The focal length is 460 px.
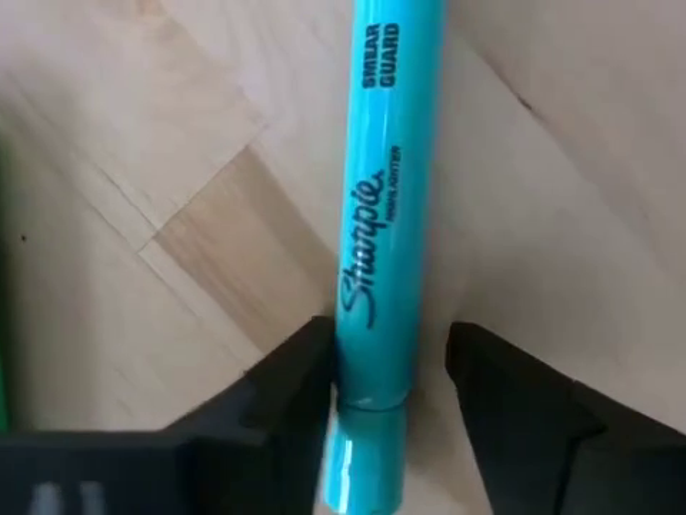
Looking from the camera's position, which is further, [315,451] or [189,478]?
[315,451]

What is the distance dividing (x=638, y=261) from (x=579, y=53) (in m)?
0.045

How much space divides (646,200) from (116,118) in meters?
0.115

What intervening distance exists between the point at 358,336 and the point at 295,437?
1.13 inches

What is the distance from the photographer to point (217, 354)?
0.107m

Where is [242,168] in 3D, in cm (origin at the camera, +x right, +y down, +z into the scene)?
(-2.2, -1.9, 10.2)

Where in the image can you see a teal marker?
[379,200]

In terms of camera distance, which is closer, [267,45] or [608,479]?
[608,479]

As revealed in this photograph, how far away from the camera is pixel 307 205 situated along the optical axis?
10.1 centimetres

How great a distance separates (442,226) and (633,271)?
0.042m

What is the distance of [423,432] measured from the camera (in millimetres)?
104

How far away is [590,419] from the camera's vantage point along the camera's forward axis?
0.061 m

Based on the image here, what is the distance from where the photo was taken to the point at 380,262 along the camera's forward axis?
3.46 inches

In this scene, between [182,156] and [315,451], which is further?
[182,156]

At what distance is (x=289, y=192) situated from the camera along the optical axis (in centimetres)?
10.1

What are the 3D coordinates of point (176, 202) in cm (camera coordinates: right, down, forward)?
(-3.7, -1.2, 10.5)

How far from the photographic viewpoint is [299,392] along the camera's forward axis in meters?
0.071

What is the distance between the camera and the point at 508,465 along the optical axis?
0.077m
